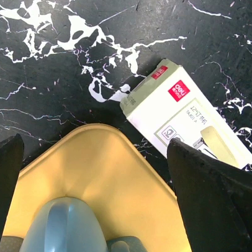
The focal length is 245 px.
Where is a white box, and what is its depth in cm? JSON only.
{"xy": [182, 116], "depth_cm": 18.4}
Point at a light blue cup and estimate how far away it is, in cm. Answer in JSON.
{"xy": [61, 233], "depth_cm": 16.5}
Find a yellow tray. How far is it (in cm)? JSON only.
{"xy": [95, 172], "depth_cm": 23.3}
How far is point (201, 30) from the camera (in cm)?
19.7
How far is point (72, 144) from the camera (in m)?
0.22
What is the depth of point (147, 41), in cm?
19.7
